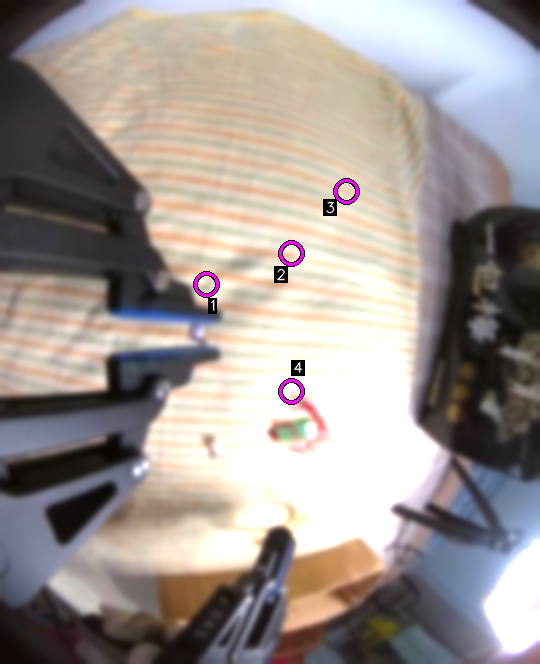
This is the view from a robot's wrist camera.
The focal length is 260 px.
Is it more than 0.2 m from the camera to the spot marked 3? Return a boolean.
False
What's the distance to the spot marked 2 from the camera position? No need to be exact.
Approx. 0.15 m
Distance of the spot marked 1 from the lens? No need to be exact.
Approx. 0.14 m
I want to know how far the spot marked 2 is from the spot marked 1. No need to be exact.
Approx. 0.06 m
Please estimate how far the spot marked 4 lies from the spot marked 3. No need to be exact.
Approx. 0.14 m
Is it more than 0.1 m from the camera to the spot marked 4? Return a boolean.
True
